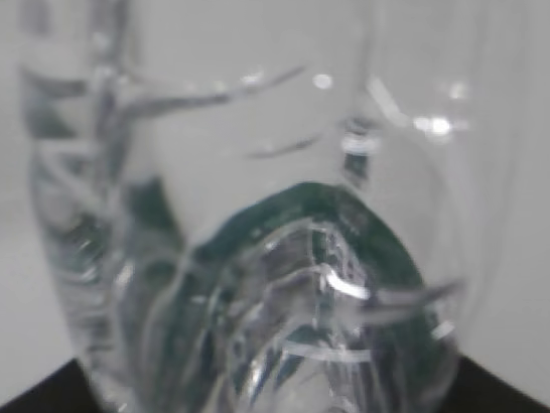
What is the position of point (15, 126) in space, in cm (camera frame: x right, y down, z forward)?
(-14.1, -4.3, 26.6)

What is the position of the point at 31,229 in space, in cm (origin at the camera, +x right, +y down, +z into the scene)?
(-14.4, 1.3, 29.2)

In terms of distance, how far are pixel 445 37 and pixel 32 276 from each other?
331 millimetres

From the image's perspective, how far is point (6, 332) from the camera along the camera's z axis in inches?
11.61

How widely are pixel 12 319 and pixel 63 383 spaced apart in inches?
10.08

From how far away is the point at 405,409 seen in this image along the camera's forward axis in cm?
8.2

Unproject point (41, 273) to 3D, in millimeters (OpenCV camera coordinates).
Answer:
(-144, 41, 305)

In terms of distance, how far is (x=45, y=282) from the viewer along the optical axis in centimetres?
31.0

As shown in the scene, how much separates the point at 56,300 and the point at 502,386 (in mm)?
301

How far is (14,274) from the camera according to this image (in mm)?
289

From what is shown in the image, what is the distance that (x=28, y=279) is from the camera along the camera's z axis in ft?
0.979

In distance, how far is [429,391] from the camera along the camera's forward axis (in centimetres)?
7.6

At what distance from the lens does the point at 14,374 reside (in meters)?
0.308

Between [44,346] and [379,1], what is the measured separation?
33.3 cm

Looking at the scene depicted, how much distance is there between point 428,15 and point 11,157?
0.300 metres

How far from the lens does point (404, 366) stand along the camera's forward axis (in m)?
0.081

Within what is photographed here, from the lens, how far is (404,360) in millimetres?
82
